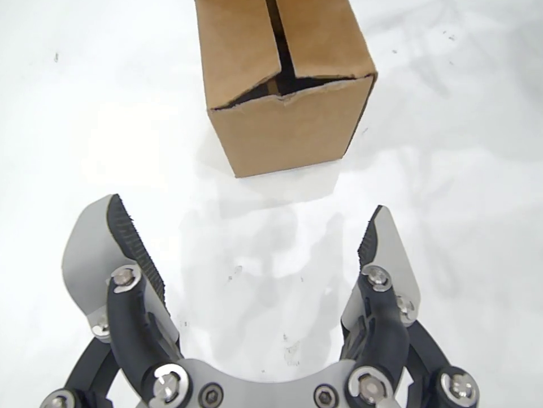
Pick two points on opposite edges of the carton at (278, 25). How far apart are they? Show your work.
Physical span ≈ 8.0 cm
Edges: (199, 41), (352, 11)
Apparent span = √((352 − 199)² + (41 − 11)²) = 156 px
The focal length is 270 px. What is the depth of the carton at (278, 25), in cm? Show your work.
Depth = focal length × physical span ÷ apparent span = 270 × 8.0 ÷ 156 = 13.8 cm
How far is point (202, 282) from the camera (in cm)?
18.6
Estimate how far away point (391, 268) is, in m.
0.089
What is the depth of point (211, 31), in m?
0.136
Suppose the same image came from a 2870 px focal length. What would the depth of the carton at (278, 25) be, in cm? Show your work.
Depth = focal length × physical span ÷ apparent span = 2870 × 8.0 ÷ 156 = 147.2 cm
